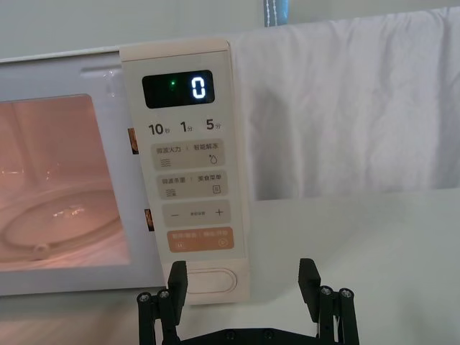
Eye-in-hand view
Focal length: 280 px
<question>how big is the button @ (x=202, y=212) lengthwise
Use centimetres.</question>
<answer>5.7 cm</answer>
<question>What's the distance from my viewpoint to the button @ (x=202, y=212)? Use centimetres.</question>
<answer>24.4 cm</answer>
